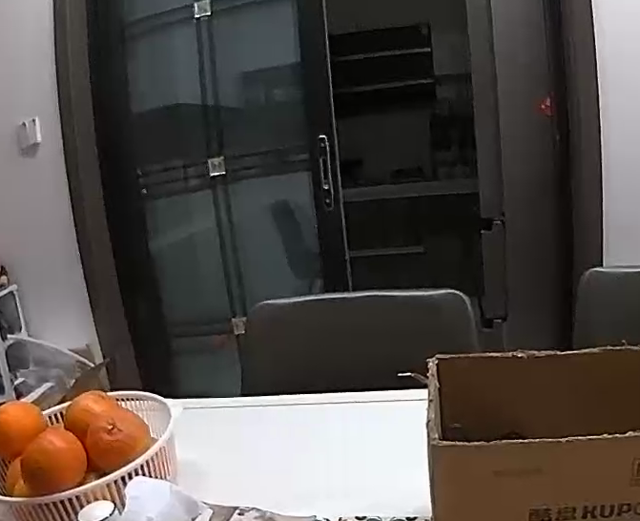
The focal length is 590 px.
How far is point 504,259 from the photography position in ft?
5.807

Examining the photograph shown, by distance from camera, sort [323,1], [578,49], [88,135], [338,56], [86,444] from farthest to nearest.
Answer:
[338,56] > [88,135] > [323,1] > [578,49] > [86,444]

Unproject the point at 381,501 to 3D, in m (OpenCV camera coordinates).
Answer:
(0.057, 0.235, 0.538)

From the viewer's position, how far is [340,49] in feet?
11.170

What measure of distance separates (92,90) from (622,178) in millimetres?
1611

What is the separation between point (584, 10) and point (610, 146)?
0.380 meters

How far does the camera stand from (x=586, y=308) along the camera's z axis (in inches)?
35.50

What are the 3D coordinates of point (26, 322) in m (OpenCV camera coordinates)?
(-1.047, 0.165, 1.892)

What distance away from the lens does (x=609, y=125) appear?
139.2cm

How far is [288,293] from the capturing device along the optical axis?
1.815 metres

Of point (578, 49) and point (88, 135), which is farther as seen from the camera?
point (88, 135)

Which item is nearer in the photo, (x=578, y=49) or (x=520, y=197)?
(x=578, y=49)

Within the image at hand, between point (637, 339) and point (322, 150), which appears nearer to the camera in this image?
point (637, 339)

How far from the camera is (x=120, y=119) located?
5.884ft

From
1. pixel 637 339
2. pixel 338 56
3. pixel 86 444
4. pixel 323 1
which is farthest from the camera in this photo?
pixel 338 56

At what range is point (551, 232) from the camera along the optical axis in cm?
169.3

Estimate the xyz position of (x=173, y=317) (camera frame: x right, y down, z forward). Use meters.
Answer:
(-0.491, 0.173, 1.910)

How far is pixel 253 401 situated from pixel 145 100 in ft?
4.162

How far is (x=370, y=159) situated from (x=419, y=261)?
0.688 meters

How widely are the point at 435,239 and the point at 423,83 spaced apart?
94.8 centimetres

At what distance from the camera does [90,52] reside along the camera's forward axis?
1.746m

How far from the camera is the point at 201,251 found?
1838 mm

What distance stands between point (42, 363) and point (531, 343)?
1.596m
